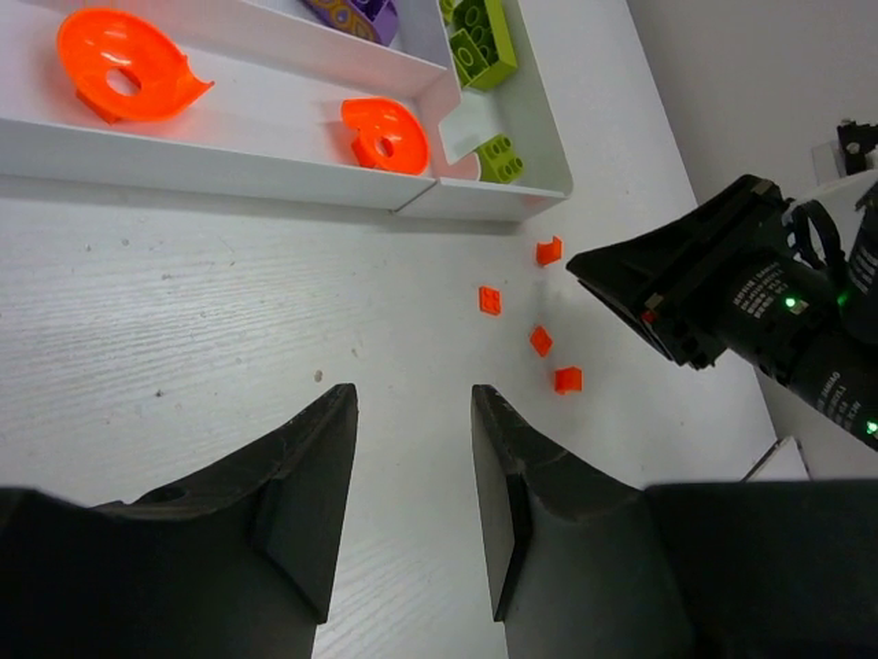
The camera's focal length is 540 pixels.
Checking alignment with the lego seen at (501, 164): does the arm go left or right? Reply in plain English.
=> In the photo, the lego seen at (501, 164) is found to the right of the gripper.
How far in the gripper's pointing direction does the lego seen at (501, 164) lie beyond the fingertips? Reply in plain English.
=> In the gripper's forward direction, the gap from the tips to the lego seen at (501, 164) measures 23.5 centimeters.
